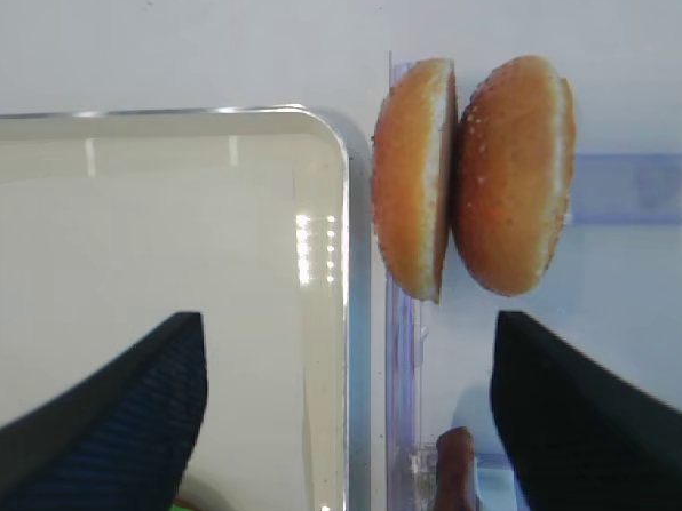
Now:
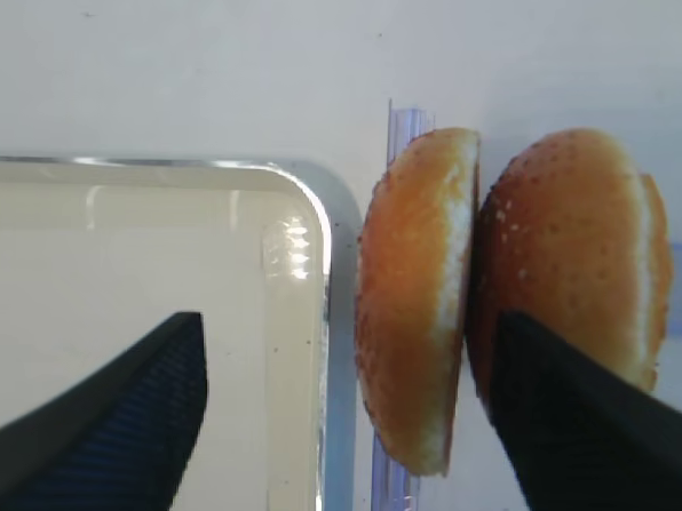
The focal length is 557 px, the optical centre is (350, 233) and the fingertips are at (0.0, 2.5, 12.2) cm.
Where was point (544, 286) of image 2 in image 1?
[496, 151]
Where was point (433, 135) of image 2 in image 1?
[420, 62]
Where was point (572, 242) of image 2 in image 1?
[513, 120]
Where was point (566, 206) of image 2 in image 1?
[510, 99]
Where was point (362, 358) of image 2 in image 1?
[377, 212]
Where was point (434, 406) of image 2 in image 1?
[425, 227]
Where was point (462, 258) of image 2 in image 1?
[441, 131]
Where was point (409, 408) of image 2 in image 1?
[408, 233]
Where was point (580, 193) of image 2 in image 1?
[519, 90]
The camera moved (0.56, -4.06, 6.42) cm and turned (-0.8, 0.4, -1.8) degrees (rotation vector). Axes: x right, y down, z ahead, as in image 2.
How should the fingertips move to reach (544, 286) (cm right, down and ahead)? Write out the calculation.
Match in image 1: (496, 151)
Lens distortion: small
Corrected for the turn = (496, 151) rotated by (0.8, -0.4, 1.8) degrees = (495, 148)
Parallax in y = 148 - 286 = -138 px
Pixels from centre = 148 - 233 = -85 px
Depth = (focal length · move down - pixels from centre · move ahead) / parallax = (557 · (-4.06) - (-85) · 6.42) / (-138) = (-2261.42 - (-545.7)) / (-138) = -1715.72 / (-138) = 12.4 cm
Right of the camera = (x - centre x) · depth / focal length = (544 - 350) · 12.4 / 557 = 4.3 cm
Down from the camera = (y - centre y) · depth / focal length = (286 - 233) · 12.4 / 557 = 1.2 cm
From the fingertips = (right, down, depth) - fingertips = (4.3, 1.2, 12.4) - (0.0, 2.5, 12.2) = (4.3, -1.3, 0.2) cm
Would closing now pinch that exact spot? maybe
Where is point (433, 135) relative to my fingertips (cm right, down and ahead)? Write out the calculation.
Match in image 1: (420, 62)
Lens distortion: small
Corrected for the turn = (420, 62) rotated by (0.8, -0.4, 1.8) degrees = (422, 56)
Parallax in y = 56 - 135 = -79 px
Pixels from centre = 56 - 233 = -177 px
Depth = (focal length · move down - pixels from centre · move ahead) / parallax = (557 · (-4.06) - (-177) · 6.42) / (-79) = (-2261.42 - (-1136.34)) / (-79) = -1125.08 / (-79) = 14.2 cm
Right of the camera = (x - centre x) · depth / focal length = (433 - 350) · 14.2 / 557 = 2.1 cm
Down from the camera = (y - centre y) · depth / focal length = (135 - 233) · 14.2 / 557 = -2.5 cm
From the fingertips = (right, down, depth) - fingertips = (2.1, -2.5, 14.2) - (0.0, 2.5, 12.2) = (2.1, -5.0, 2.0) cm
Would closing now pinch that exact spot? no
